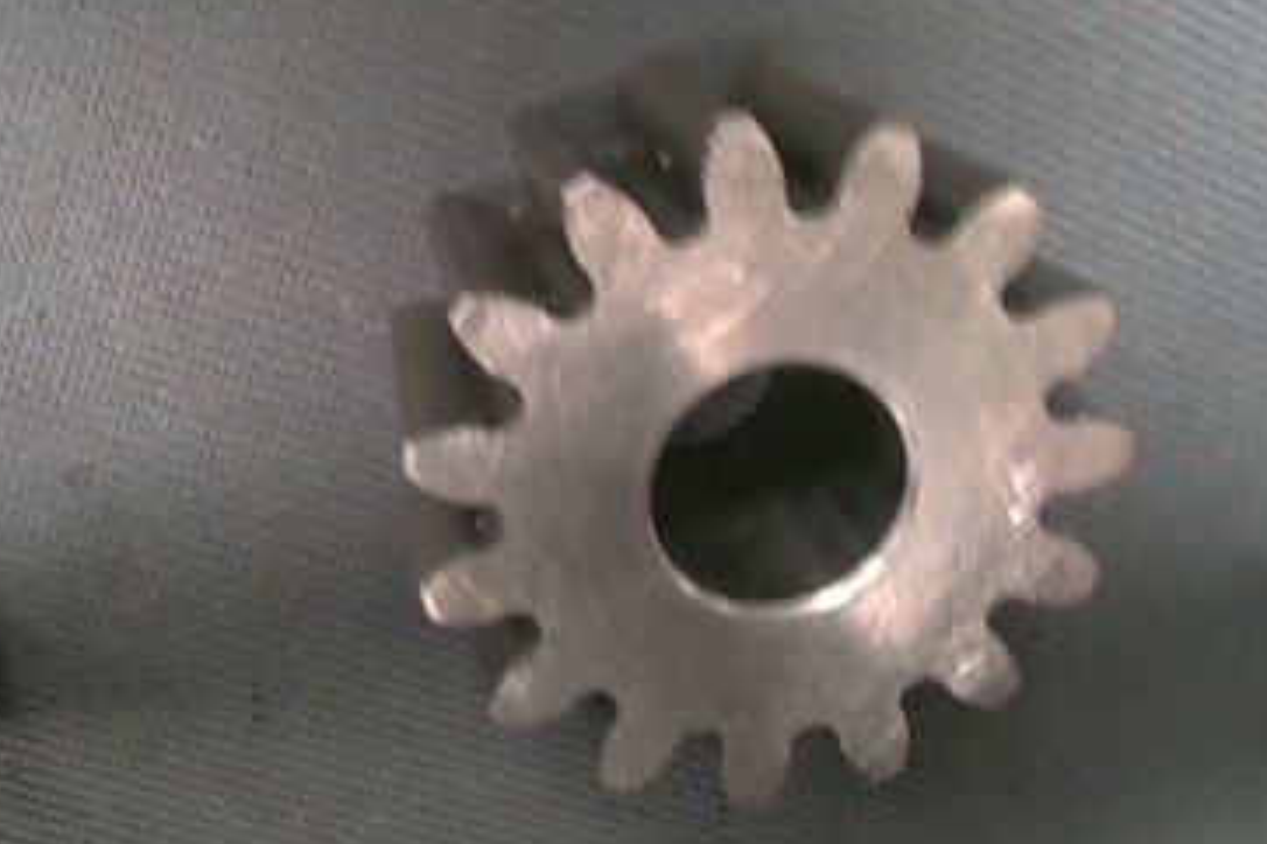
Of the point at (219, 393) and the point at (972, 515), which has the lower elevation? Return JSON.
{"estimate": "point at (219, 393)"}
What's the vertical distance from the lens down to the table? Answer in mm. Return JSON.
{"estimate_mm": 95}
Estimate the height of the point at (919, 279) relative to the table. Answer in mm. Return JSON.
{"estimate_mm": 23}
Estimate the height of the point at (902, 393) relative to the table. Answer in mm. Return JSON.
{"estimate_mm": 24}
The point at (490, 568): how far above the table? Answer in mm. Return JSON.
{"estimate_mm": 23}
